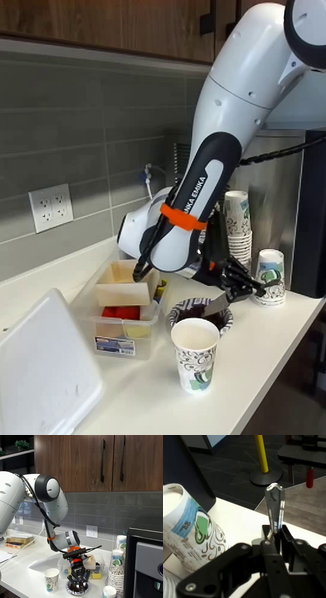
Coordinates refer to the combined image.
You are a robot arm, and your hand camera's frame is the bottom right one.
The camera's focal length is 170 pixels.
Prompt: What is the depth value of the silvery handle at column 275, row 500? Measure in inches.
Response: around 6.3 inches

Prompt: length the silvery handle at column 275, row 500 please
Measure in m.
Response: around 0.050 metres

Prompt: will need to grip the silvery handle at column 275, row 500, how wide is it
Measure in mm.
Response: around 16 millimetres

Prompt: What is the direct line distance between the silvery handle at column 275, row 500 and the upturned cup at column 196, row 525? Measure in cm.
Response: around 10.4 centimetres

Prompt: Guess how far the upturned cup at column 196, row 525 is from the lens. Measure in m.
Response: around 0.207 metres

